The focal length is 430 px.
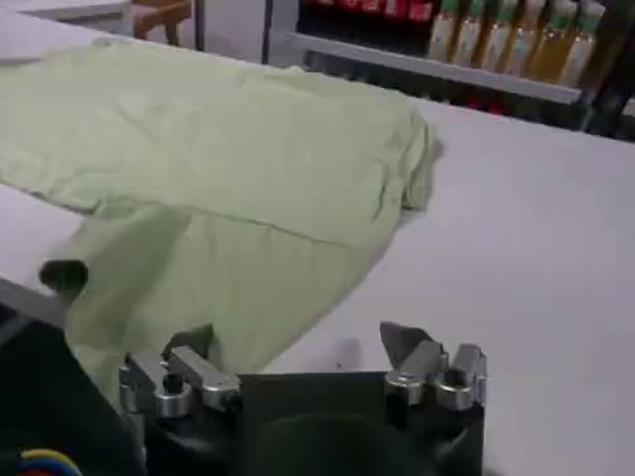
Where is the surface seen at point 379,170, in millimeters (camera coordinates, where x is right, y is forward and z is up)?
(61, 431, 67)

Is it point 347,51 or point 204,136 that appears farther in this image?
point 347,51

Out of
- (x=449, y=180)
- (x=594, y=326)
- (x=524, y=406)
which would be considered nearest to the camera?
(x=524, y=406)

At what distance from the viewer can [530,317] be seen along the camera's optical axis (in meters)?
0.28

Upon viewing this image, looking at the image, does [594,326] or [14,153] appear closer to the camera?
[594,326]

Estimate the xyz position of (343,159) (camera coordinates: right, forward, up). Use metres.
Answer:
(0.026, 0.442, 0.079)

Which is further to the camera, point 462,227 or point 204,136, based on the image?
point 204,136

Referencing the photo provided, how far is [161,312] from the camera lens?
236 mm

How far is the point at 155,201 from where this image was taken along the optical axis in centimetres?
32.3

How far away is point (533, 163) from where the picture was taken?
20.35 inches

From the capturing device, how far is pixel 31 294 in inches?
9.13

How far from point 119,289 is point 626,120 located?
1.62m

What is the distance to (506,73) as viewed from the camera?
1273 millimetres

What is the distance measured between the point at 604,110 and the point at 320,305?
1.23 m

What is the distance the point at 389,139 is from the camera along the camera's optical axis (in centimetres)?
50.6

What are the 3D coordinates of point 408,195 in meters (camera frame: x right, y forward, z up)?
(0.080, 0.390, 0.037)

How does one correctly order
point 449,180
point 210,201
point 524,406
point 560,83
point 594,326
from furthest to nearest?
point 560,83
point 449,180
point 210,201
point 594,326
point 524,406

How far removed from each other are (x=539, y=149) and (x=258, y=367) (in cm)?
49.7

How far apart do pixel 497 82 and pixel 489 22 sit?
16.4 centimetres

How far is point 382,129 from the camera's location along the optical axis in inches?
20.91

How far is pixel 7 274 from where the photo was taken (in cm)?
23.7

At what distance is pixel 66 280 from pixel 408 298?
0.21 metres

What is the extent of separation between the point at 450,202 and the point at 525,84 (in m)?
1.04
